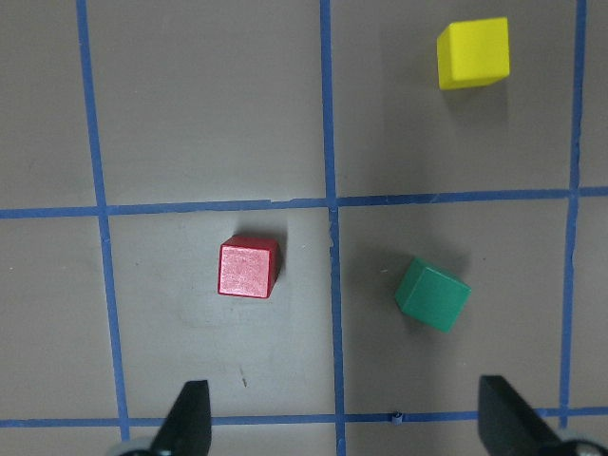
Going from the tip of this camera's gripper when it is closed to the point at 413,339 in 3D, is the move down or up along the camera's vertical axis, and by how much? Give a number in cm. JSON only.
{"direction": "down", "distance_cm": 5.5}

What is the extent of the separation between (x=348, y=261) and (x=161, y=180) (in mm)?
198

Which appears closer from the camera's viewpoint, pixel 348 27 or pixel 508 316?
pixel 348 27

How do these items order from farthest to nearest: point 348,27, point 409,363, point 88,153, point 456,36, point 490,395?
point 409,363 → point 88,153 → point 348,27 → point 456,36 → point 490,395

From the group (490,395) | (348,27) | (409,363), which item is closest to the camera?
(490,395)

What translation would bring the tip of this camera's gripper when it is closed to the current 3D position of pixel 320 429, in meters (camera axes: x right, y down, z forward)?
(0.001, 0.157, 0.307)

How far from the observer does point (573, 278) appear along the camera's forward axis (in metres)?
0.428

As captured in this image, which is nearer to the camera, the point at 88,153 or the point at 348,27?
the point at 348,27

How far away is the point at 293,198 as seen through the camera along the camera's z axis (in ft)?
1.388

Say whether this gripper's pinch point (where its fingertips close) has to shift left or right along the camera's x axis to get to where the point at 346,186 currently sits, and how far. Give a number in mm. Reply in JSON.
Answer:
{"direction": "right", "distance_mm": 24}

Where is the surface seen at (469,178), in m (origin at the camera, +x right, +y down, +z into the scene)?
(0.152, -0.046, 0.414)

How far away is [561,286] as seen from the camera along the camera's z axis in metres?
0.430

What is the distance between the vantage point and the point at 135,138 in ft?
1.368

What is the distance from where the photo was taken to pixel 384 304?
44.0cm

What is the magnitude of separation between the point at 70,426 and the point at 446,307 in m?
0.418

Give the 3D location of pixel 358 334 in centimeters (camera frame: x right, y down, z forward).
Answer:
(5.1, 10.9, 44.6)

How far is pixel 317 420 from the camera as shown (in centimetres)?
46.6

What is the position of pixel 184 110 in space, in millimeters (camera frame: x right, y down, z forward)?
(-115, -109, 411)

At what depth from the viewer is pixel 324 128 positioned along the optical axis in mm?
410

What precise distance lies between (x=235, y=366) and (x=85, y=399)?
0.169 meters

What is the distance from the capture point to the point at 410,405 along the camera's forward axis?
45.9cm

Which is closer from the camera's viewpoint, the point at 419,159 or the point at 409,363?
the point at 419,159

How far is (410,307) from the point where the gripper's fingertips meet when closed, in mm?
251

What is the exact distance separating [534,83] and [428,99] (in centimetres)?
9.5

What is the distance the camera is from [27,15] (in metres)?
0.400

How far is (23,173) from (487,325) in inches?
18.96

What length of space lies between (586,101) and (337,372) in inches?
13.82
